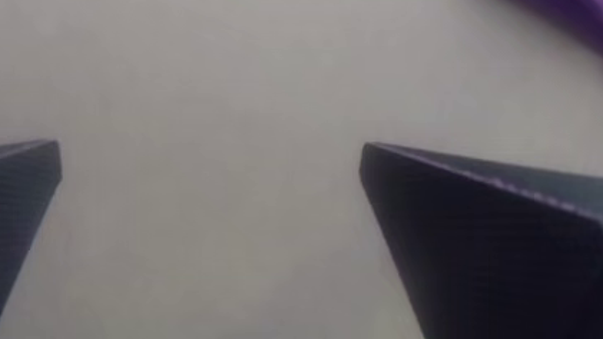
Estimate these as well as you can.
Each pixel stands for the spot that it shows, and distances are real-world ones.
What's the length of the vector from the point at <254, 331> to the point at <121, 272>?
approx. 0.108 metres
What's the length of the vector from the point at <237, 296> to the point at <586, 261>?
approx. 0.323 metres
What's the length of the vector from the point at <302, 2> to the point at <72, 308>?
approx. 0.286 metres
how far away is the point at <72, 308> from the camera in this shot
approx. 0.345 metres
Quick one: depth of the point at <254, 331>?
approx. 0.364 metres
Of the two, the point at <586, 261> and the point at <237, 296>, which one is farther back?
the point at <237, 296>
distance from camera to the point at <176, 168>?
approx. 0.328 metres
